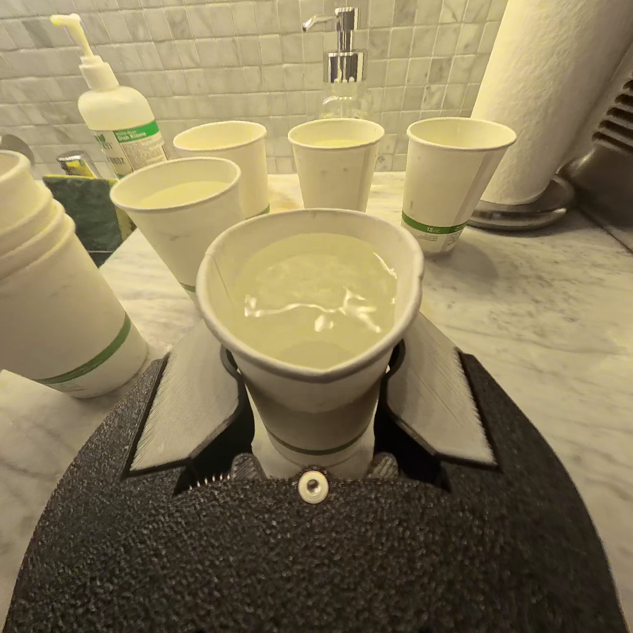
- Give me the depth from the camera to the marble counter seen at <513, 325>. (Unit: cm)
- 22.7 cm
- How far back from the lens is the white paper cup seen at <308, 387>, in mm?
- 71 mm
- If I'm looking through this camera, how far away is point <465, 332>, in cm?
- 22.5 cm
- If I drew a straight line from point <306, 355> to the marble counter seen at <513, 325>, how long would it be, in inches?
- 7.9 in
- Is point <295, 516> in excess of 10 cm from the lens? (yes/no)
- No
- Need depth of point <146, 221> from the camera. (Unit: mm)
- 170 mm
